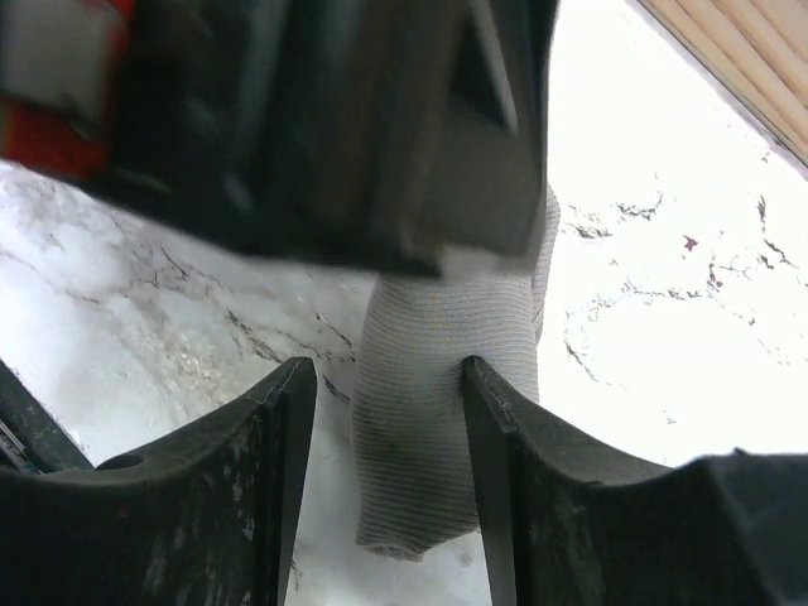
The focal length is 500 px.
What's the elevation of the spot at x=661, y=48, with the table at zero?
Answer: It's 0 mm up.
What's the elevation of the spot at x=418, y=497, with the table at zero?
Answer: It's 29 mm up.
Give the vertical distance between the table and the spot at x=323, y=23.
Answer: It's 146 mm up.
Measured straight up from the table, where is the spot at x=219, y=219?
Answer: Its height is 140 mm.
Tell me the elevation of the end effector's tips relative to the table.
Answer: I'd estimate 25 mm.
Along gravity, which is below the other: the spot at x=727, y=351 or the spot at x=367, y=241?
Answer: It's the spot at x=727, y=351.
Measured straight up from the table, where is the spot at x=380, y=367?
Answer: It's 27 mm up.
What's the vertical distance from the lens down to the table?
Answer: The camera is at 175 mm.
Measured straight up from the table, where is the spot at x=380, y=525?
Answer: Its height is 25 mm.
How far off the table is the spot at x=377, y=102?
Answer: It's 142 mm up.
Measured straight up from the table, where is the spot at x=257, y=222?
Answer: Its height is 142 mm.
